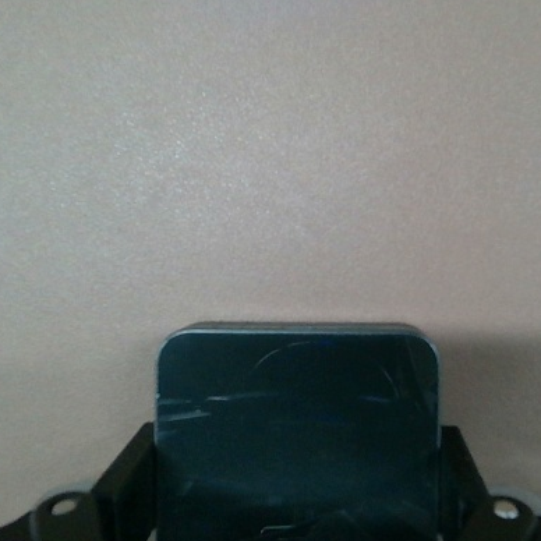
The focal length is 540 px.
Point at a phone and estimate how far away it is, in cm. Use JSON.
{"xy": [299, 430], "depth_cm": 13.2}
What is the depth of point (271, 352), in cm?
13.2
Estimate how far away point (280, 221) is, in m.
0.153
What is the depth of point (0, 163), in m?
0.155
